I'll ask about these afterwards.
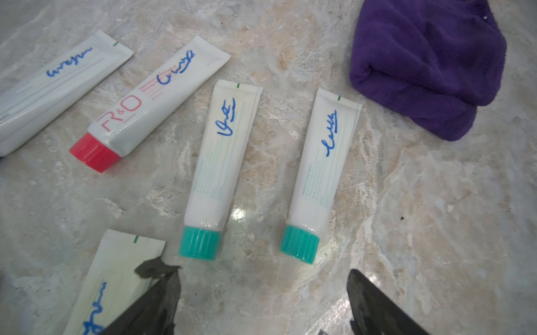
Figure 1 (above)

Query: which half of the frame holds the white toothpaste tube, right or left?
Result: Left
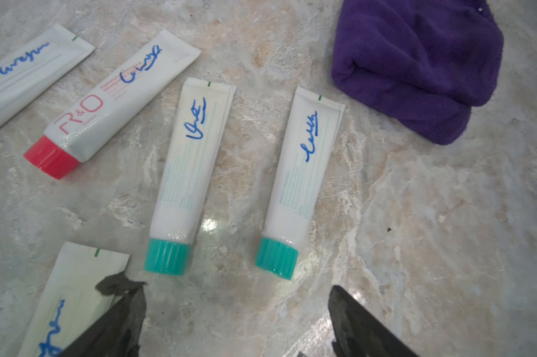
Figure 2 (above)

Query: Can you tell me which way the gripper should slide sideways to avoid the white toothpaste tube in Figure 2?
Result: Right
